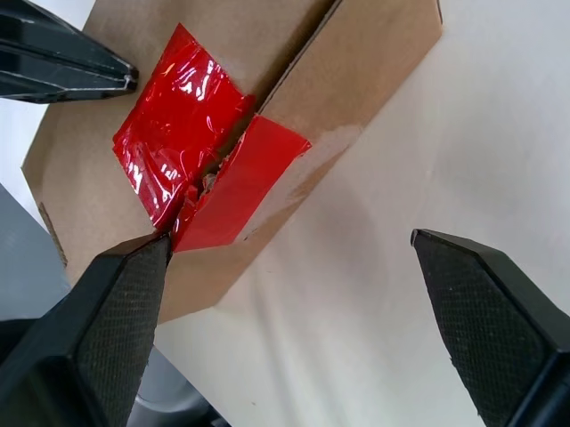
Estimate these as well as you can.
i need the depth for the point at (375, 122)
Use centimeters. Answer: 13.8
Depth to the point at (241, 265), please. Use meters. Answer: 0.165
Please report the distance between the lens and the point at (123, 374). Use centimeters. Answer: 6.9
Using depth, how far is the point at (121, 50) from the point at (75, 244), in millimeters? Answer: 72
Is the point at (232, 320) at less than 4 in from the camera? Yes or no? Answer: no
